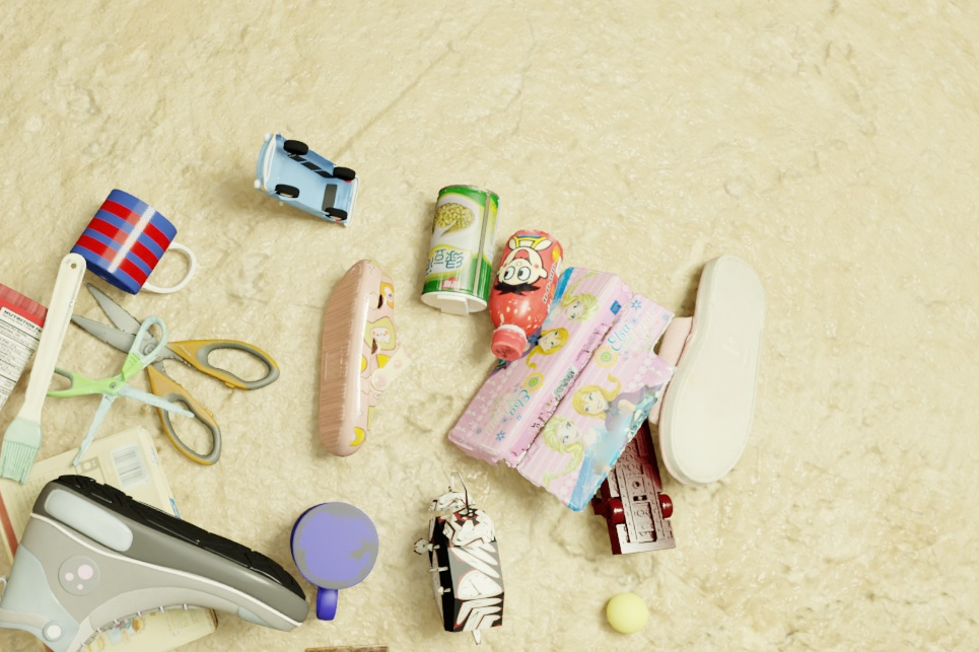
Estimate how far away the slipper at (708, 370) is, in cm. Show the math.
Edge pixels: (728, 254), (688, 484)
True span across the view ≈ 24.1 cm
Span in the image = sqrt((728 - 688)^2 + (484 - 254)^2) = 233 px
Focal length ≈ 930 px
Depth = focal length * true span / span in the image = 930 * 24.1 / 233 = 96.2 cm
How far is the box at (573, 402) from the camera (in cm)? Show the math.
Edge pixels: (618, 279), (490, 463)
True span across the view ≈ 22.1 cm
Span in the image = sqrt((618 - 490)^2 + (463 - 279)^2) = 224 px
Depth = focal length * true span / span in the image = 930 * 22.1 / 224 = 91.8 cm
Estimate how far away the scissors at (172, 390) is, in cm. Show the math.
Edge pixels: (85, 287), (279, 372)
True span across the view ≈ 21.3 cm
Span in the image = sqrt((279 - 85)^2 + (372 - 287)^2) = 212 px
Depth = focal length * true span / span in the image = 930 * 21.3 / 212 = 93.4 cm
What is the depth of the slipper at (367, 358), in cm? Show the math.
Edge pixels: (361, 259), (353, 453)
True span across the view ≈ 19.3 cm
Span in the image = sqrt((361 - 353)^2 + (453 - 259)^2) = 194 px
Depth = focal length * true span / span in the image = 930 * 19.3 / 194 = 92.5 cm
